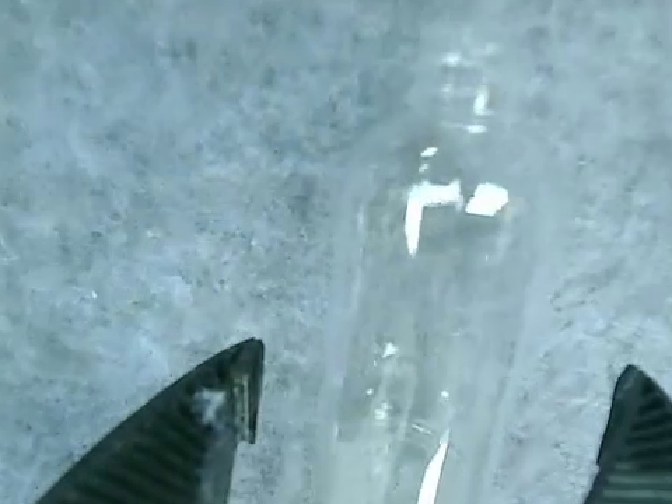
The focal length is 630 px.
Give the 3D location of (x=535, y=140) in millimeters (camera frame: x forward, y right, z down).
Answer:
(134, 42, -23)

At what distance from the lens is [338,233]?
0.147m

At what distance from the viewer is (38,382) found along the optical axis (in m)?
0.174

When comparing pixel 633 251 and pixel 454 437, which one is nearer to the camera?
pixel 633 251

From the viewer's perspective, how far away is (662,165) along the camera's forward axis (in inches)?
5.30

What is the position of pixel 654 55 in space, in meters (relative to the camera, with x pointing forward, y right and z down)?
(0.124, 0.062, -0.038)

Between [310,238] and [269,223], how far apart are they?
0.010 m

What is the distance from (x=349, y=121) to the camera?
0.133 metres

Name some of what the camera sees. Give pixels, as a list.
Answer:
- clear bottle (426, 342)

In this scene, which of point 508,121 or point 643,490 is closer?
point 643,490

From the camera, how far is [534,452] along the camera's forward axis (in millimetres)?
177

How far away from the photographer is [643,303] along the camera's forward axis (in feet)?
0.496

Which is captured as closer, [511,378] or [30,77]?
[30,77]

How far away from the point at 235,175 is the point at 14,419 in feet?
0.340

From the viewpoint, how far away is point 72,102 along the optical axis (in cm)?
13.4

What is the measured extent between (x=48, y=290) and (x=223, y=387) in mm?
78

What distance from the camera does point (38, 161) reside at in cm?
14.1

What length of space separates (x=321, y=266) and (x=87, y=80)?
6.6 centimetres
